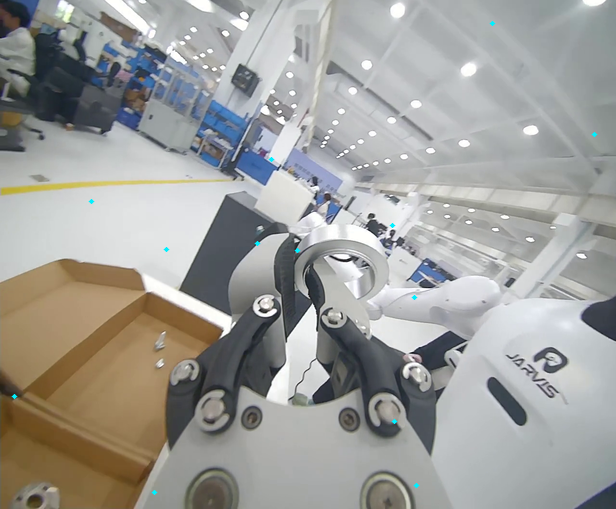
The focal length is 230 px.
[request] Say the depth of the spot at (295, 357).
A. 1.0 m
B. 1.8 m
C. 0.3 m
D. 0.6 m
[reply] B
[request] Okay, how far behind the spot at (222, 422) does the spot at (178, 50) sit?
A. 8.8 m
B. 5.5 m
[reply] B
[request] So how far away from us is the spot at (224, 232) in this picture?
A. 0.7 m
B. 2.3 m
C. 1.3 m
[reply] C
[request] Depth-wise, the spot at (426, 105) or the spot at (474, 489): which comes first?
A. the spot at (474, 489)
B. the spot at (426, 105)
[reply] A
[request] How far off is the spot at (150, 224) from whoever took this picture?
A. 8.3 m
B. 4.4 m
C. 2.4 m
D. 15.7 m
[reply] C
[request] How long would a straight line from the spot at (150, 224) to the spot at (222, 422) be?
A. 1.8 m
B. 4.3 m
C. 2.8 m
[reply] C
